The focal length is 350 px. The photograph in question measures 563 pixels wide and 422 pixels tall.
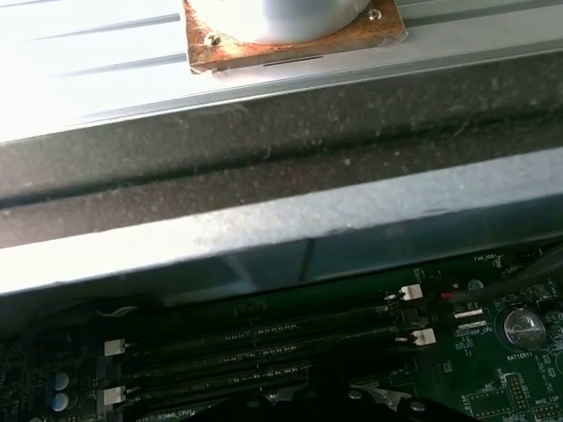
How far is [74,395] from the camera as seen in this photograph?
16.8cm

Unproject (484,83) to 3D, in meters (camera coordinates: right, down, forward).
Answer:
(0.025, -0.016, 0.043)

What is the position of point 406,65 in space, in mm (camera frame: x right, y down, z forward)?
(91, -108, 252)

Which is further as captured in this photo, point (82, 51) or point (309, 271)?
point (82, 51)

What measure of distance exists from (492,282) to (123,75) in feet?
0.903

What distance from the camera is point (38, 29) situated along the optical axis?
10.65 inches

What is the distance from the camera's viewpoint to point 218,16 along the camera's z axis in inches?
9.59

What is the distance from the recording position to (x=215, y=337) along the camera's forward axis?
0.175m

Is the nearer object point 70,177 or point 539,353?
point 70,177

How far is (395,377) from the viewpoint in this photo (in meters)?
0.170

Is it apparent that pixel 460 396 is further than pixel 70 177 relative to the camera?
Yes

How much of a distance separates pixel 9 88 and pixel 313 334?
27.4 centimetres

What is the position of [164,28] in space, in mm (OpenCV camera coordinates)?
(-91, -143, 267)

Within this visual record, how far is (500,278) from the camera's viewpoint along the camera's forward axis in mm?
184

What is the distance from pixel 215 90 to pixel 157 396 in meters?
0.195

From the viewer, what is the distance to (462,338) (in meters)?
0.175

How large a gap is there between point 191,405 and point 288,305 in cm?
6.7

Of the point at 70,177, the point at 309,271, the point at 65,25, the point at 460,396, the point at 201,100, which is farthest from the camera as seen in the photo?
the point at 65,25

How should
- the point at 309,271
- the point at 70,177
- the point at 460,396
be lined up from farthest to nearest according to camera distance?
1. the point at 460,396
2. the point at 309,271
3. the point at 70,177

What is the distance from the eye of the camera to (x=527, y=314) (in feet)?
0.564

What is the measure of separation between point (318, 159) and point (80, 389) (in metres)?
0.189

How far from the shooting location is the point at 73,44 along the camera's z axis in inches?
10.43

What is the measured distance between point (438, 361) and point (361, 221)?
0.541 feet
